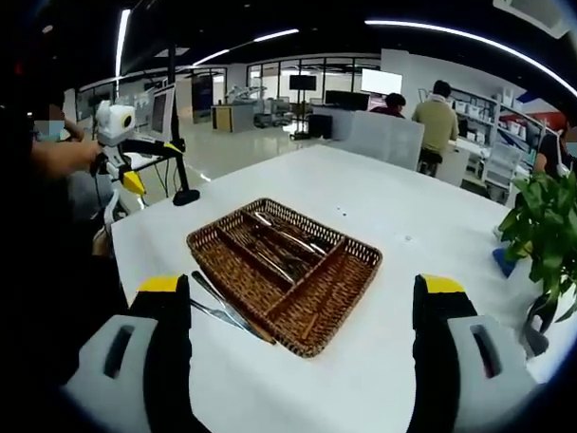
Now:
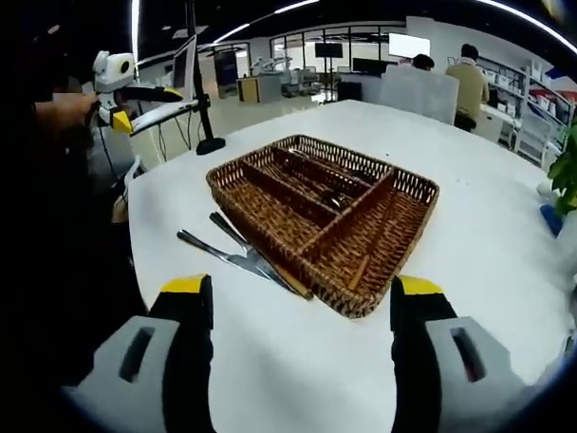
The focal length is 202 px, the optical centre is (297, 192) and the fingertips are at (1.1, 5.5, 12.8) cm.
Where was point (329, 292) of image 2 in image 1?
[287, 341]
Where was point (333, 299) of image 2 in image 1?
[290, 345]
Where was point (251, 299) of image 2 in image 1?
[231, 343]
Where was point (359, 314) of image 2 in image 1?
[309, 355]
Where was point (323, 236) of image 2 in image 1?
[281, 301]
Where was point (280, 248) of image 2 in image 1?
[251, 311]
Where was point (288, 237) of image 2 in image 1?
[256, 297]
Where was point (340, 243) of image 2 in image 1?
[296, 303]
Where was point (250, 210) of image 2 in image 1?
[224, 271]
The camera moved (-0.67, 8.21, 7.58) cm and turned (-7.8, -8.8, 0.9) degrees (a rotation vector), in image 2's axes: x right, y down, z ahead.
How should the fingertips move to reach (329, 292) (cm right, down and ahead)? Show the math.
Same point in image 1: (287, 341)
Lens distortion: too large to triangulate
Depth ~ 18.6 cm
Right of the camera ~ 3.3 cm
Down from the camera ~ 10.3 cm
Offset = (right, down, depth) - fingertips = (3.3, 10.3, 18.6) - (1.1, 5.5, 12.8) = (2.2, 4.8, 5.8) cm
Between the fingers? no
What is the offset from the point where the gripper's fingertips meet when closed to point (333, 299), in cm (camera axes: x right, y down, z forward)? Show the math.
Same point in image 1: (290, 345)
Lens distortion: too large to triangulate
Depth ~ 18.7 cm
Right of the camera ~ 3.7 cm
Down from the camera ~ 11.2 cm
Offset = (right, down, depth) - fingertips = (3.7, 11.2, 18.7) - (1.1, 5.5, 12.8) = (2.6, 5.7, 5.9) cm
Between the fingers? no
